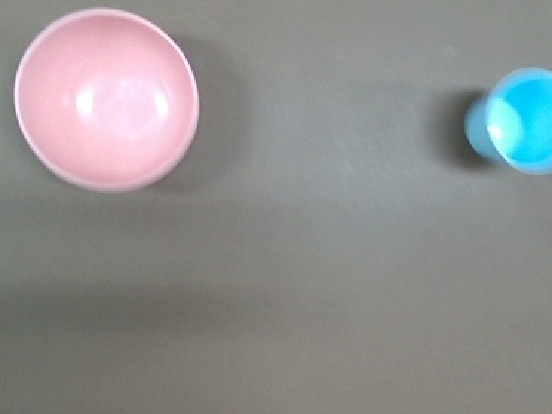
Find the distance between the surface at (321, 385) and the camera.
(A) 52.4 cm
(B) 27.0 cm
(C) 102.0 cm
A
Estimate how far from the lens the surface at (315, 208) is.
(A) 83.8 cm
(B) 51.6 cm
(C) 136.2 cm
B
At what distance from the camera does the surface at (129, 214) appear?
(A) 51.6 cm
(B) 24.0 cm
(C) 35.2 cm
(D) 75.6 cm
A
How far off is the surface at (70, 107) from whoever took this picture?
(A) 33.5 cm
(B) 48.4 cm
B
